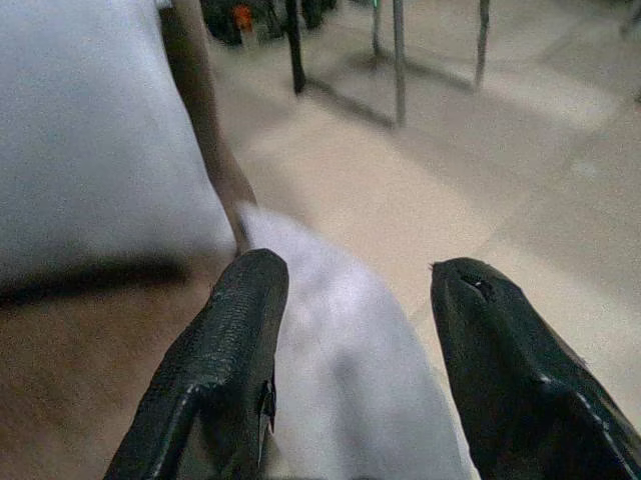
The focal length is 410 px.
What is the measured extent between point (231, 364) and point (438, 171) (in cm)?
94.8

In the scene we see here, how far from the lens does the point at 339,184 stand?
927 mm

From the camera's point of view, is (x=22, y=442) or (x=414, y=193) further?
(x=414, y=193)

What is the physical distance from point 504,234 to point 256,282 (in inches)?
33.22

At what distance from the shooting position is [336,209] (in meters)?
0.880

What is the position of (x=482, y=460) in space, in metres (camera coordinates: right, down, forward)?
(0.026, 0.037, 0.068)

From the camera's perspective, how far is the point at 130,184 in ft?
0.670

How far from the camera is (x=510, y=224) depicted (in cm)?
85.1

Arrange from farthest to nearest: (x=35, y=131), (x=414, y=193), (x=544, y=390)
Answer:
1. (x=414, y=193)
2. (x=35, y=131)
3. (x=544, y=390)

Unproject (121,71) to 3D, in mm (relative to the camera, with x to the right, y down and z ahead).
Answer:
(-93, -77, 187)

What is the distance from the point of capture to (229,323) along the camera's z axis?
0.068 m

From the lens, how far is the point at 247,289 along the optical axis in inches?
3.05

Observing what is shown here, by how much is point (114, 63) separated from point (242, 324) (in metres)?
0.170

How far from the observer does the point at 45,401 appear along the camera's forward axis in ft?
0.701

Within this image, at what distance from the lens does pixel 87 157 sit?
0.621 ft

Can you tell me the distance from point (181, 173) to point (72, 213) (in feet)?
0.181

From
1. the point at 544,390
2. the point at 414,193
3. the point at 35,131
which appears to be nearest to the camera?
the point at 544,390

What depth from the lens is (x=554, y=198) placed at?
893 mm

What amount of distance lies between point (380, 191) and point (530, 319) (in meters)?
0.854

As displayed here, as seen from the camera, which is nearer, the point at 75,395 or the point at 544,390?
the point at 544,390

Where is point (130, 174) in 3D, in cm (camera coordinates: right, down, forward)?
(-9.6, -3.2, 20.2)

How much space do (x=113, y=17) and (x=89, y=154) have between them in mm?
62

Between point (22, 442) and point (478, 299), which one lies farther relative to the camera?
point (22, 442)
